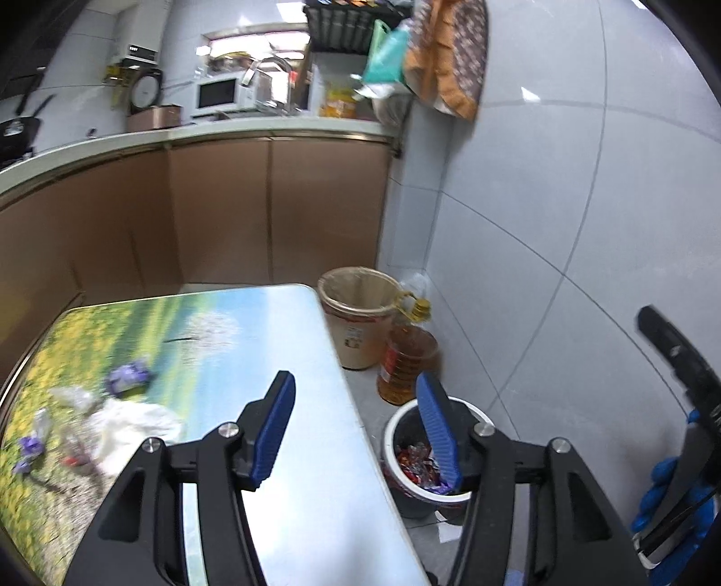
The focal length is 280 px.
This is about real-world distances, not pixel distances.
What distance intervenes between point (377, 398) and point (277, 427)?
829 mm

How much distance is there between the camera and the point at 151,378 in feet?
0.941

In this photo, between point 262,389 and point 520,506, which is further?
point 520,506

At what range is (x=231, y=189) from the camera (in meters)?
0.941

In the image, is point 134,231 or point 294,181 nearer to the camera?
point 134,231

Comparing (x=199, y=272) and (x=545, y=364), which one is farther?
(x=199, y=272)

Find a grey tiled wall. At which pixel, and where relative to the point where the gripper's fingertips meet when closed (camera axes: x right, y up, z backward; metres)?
[563, 226], offset (0.347, 0.164, -0.225)

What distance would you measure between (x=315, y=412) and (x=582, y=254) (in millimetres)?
445

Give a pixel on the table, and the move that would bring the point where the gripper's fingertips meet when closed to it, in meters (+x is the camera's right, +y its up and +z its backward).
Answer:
(253, 343), offset (-0.149, -0.022, -0.245)

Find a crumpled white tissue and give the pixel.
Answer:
(135,422)

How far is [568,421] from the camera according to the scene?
12.58 inches

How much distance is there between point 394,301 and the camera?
0.893m

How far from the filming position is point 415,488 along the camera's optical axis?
15.20 inches

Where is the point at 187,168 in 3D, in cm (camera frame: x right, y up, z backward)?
(-67.9, 54.0, -85.8)

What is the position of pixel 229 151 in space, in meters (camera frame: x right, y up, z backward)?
(-0.484, 0.575, -0.855)

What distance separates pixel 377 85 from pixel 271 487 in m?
0.926

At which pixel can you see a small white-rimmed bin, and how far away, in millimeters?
(406, 451), 587 millimeters

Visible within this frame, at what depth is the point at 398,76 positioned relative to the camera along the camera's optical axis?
0.576 m

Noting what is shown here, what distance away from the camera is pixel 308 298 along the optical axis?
1.573ft

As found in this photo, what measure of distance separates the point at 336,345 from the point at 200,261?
740mm

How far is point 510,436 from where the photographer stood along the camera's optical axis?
18.07 inches

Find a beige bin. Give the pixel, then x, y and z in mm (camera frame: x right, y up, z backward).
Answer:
(358, 327), at (5, -72, -825)
